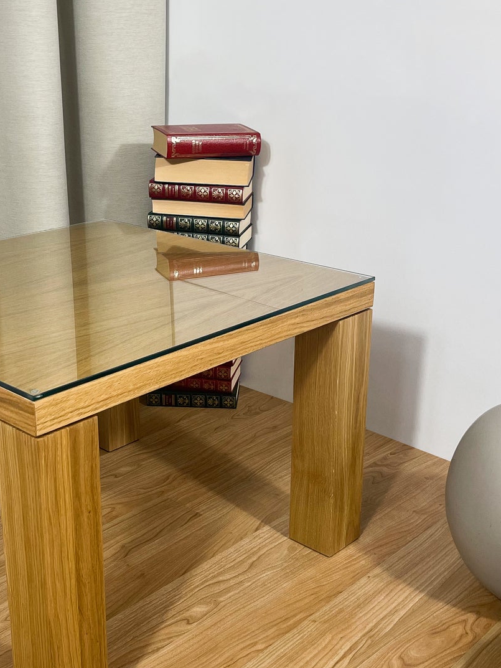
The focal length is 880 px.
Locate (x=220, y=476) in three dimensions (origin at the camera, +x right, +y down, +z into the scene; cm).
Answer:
(-6, 28, 173)

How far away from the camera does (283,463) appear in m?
1.78

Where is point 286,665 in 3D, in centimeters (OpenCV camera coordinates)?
(5, 46, 123)

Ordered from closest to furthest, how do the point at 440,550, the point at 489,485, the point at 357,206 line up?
the point at 489,485
the point at 440,550
the point at 357,206

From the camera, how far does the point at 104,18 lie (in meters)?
1.91

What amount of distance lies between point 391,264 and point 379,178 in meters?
0.17

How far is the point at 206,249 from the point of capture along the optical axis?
1.53 metres

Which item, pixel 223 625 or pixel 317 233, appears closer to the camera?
pixel 223 625

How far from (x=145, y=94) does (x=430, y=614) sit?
4.18ft

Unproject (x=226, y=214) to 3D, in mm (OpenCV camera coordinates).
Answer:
(-52, -254, 1871)

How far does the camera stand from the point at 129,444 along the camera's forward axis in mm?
1856

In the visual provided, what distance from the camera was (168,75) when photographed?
2.11m

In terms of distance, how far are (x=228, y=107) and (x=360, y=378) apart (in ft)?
2.85

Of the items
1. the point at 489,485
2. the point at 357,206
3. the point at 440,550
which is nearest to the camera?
the point at 489,485

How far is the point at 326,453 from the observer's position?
1431 mm

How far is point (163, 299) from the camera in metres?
1.25

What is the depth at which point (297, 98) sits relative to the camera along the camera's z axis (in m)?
1.86

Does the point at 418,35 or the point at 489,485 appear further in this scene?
the point at 418,35

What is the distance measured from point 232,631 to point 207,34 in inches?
51.7

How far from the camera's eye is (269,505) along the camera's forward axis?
5.35ft

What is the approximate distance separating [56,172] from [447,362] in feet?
2.94

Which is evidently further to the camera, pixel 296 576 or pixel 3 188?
pixel 3 188

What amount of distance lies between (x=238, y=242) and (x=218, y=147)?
0.20 m
